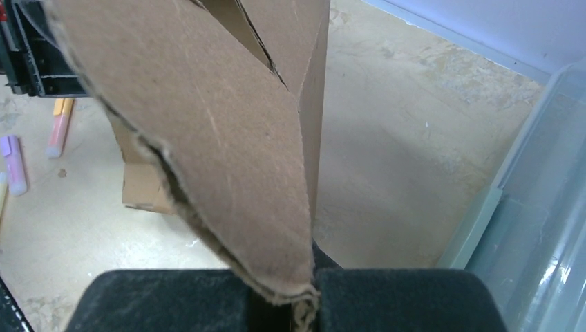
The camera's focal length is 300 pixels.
In terms of depth, which comes first from the camera: the surface at (532, 120) or the surface at (374, 149)?
the surface at (532, 120)
In terms of depth, which comes first from the camera: the surface at (21, 44) or the surface at (552, 141)?
the surface at (552, 141)
Length of the straight line joining the surface at (441, 97) and the surface at (552, 141) (inches)?
7.4 inches
Judge whether the surface at (356, 152) lies more than 26 inches away from the camera. True or false?
false
Estimate the distance between the camera and the surface at (180, 243). (in inches)
16.3 inches
